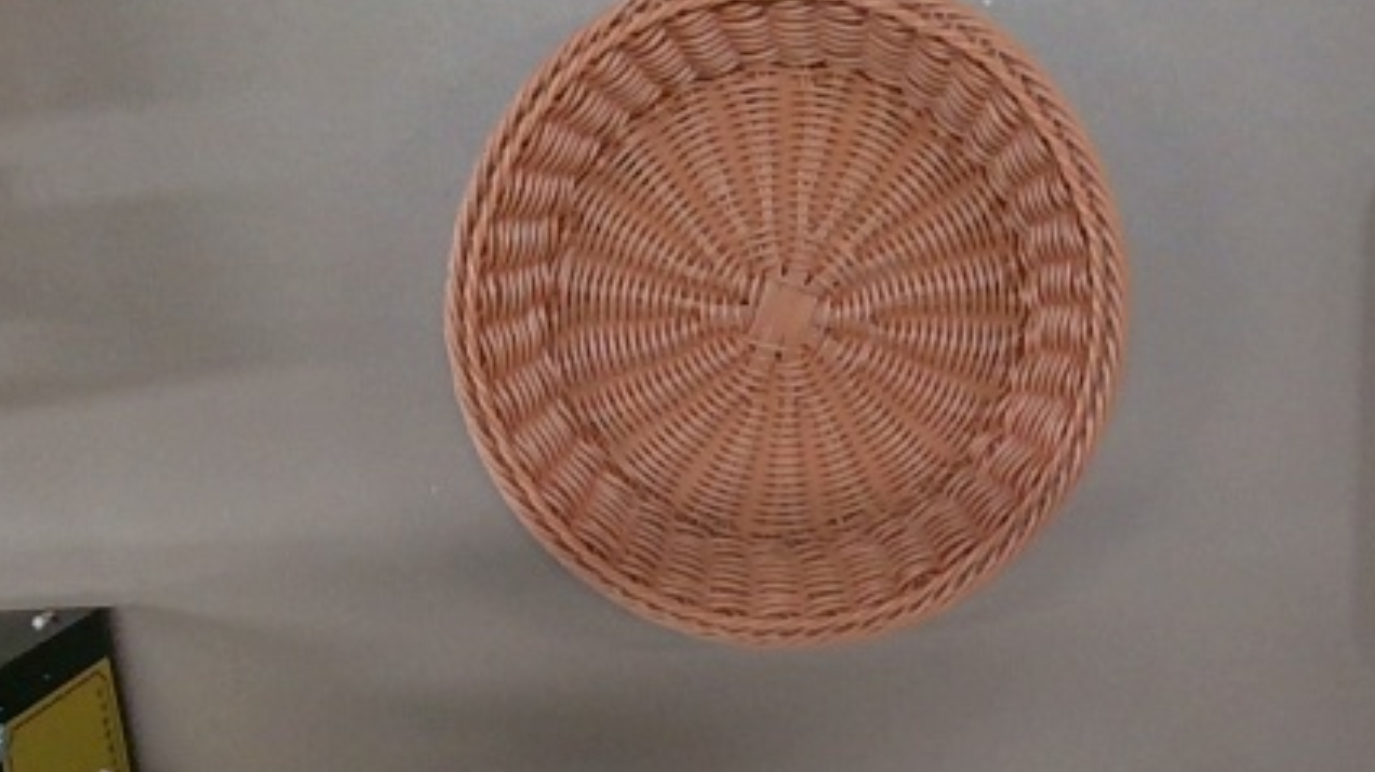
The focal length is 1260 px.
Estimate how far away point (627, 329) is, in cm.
58.3
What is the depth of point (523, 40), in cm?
56.4
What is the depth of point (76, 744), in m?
0.583
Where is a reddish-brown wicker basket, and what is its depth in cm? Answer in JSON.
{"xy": [789, 274], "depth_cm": 57.7}
